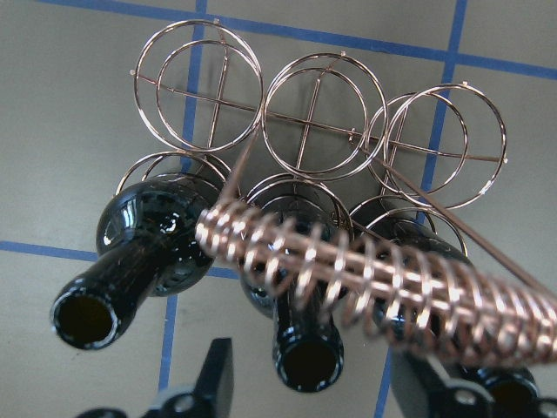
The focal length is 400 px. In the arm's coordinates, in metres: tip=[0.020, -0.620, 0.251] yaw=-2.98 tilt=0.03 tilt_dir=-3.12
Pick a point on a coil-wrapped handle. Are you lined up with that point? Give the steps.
Coil-wrapped handle: pixel (392, 287)
Spot straight below the gripper: (310, 354)
Error right in the image ~ 0.012 m
Error up in the image ~ 0.049 m
Image right, in the arm's axes = (cos(yaw), sin(yaw)) = (cos(-2.98), sin(-2.98)) = (-0.987, -0.161)
Image up, in the arm's axes = (-sin(yaw), cos(yaw)) = (0.161, -0.987)
Move = error right * image right + error up * image up = 0.012 * (-0.987, -0.161) + 0.049 * (0.161, -0.987) = (-0.004, -0.050) m
New position = tip + move = (0.020, -0.620) + (-0.004, -0.050) = (0.016, -0.670) m
Length of the move = sqrt((-0.004)**2 + (-0.050)**2) = 0.050 m
Lined up (within 0.02 m)? 0.050 >= 0.02, so no
